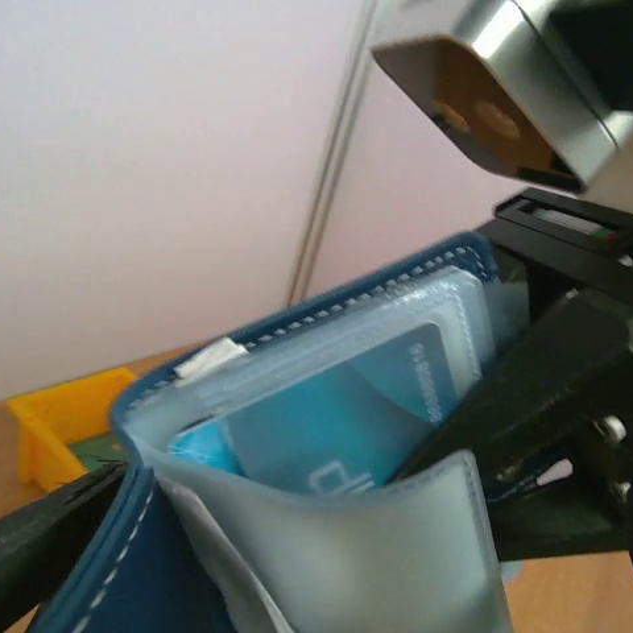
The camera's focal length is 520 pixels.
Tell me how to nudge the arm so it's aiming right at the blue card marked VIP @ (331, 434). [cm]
For the TCP to aim directly at the blue card marked VIP @ (331, 434), the required in-plane correction is 1.0 centimeters left and 1.0 centimeters up.
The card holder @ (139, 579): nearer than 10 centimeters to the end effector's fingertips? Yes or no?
Yes
